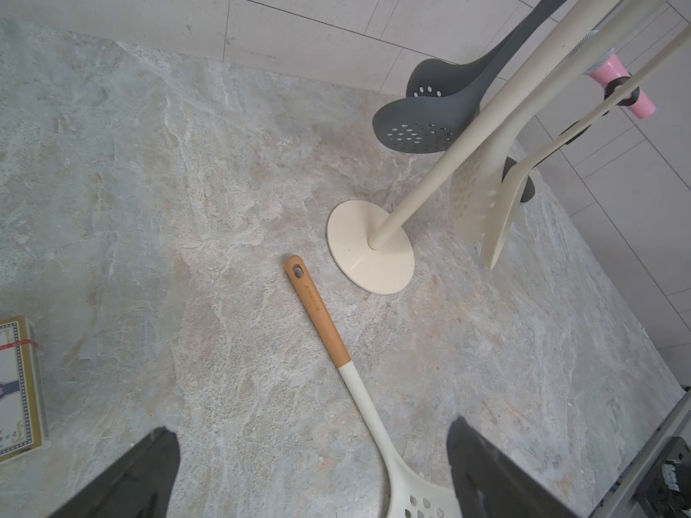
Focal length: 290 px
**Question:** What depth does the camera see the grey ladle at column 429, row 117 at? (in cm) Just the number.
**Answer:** 27.8

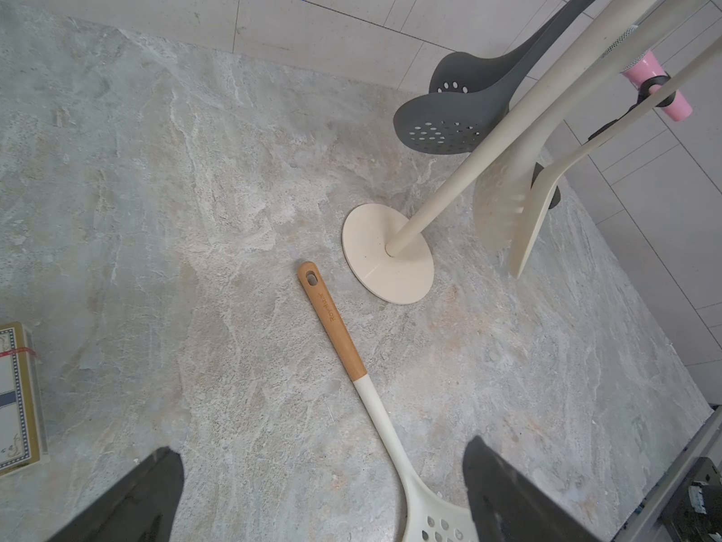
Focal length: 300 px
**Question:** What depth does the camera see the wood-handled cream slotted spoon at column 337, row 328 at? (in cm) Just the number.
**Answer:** 29.9

